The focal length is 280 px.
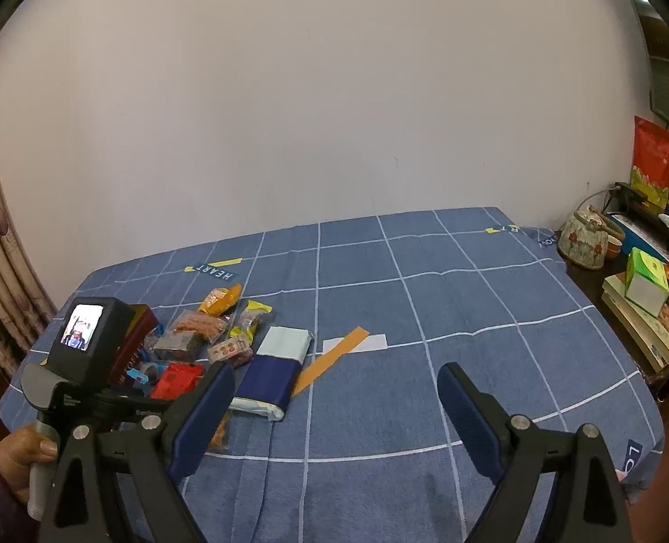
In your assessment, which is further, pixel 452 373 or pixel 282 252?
pixel 282 252

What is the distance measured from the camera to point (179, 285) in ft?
1.622

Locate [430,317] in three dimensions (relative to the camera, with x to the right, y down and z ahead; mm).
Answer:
(120, 56, 330)

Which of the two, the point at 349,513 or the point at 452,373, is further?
the point at 349,513

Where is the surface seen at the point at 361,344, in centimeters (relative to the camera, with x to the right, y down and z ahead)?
(3.1, 8.3, 31.3)

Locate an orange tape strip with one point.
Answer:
(333, 355)

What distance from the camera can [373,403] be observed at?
24.6 cm

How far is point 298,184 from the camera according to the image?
1.861ft

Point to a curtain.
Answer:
(3, 261)

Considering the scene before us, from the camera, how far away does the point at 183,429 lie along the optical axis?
61 millimetres

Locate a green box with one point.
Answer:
[647, 280]

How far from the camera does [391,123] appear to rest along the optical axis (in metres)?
0.497

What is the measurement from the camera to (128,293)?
0.503m

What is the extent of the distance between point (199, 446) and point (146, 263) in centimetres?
71.6

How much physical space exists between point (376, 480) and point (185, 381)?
0.235m

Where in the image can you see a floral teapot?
(583, 239)

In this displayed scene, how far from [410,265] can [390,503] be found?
33.9 centimetres

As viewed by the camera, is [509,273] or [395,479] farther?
[509,273]

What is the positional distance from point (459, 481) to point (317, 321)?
0.254 meters

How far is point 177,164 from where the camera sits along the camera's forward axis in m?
0.531

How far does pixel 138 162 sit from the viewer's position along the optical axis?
0.517 meters
